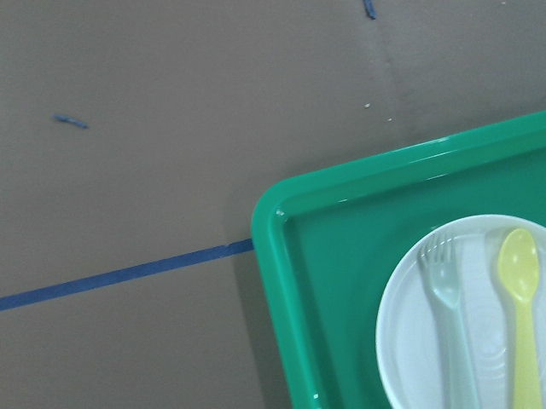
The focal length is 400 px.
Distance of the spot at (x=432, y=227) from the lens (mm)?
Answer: It's about 311 mm away.
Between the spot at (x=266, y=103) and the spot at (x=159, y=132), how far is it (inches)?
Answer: My estimate is 4 in.
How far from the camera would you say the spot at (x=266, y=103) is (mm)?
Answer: Its depth is about 327 mm.
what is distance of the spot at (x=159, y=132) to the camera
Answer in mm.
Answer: Approximately 320 mm.
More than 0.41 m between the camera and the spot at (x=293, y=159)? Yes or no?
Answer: No
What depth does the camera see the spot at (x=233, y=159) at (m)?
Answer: Maybe 0.32 m.
